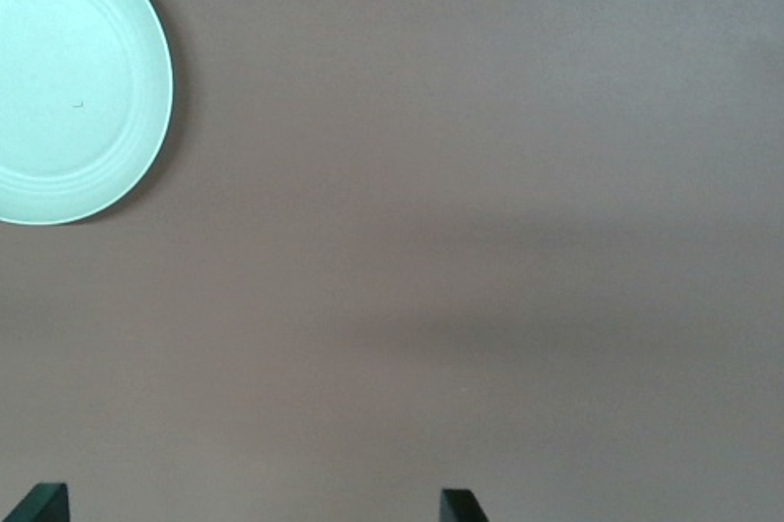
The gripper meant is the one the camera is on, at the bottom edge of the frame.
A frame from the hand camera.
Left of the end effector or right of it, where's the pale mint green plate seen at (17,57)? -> left
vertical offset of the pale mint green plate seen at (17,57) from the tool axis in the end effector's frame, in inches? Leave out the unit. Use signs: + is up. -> 7.3
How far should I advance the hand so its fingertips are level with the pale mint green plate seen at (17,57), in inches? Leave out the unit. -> 13.6
